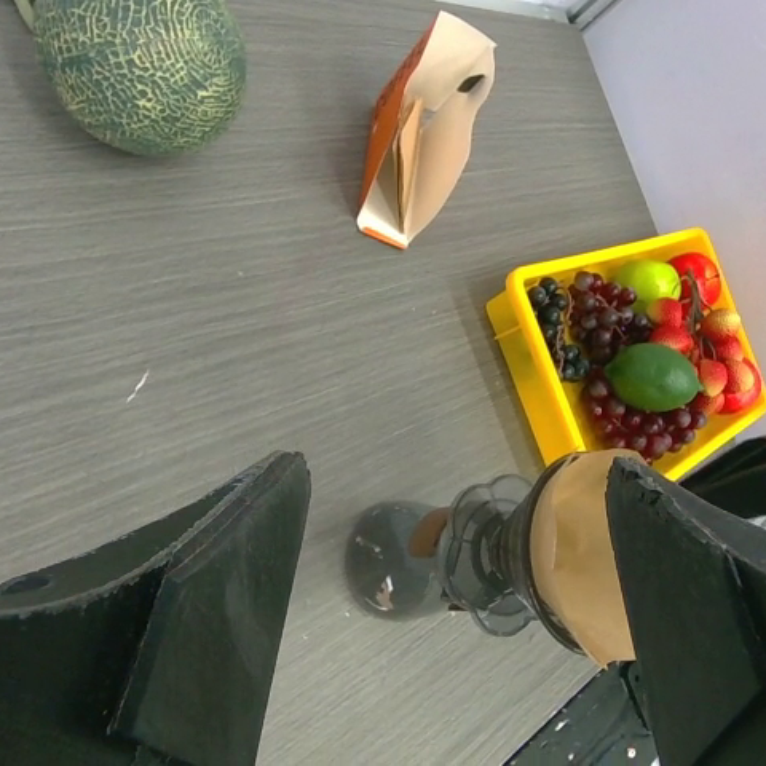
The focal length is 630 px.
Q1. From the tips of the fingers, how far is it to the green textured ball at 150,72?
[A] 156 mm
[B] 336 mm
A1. [B]

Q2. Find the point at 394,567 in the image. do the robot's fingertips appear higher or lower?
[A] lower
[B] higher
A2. [B]

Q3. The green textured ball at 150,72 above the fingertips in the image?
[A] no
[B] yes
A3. [B]

